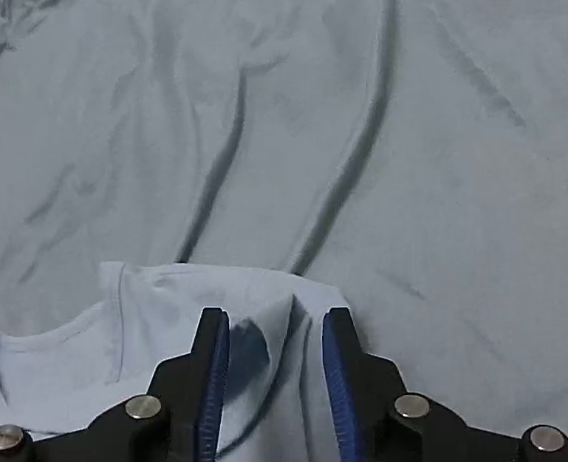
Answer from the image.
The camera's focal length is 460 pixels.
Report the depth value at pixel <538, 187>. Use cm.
Approximately 14.9 centimeters.
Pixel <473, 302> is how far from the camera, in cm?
Around 14.6 centimeters.
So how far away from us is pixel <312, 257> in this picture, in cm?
Looks like 18.4 centimeters.
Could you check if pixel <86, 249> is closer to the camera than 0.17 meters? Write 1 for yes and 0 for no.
0
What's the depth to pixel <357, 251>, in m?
Maybe 0.176 meters.
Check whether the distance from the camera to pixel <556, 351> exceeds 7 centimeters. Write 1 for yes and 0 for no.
1
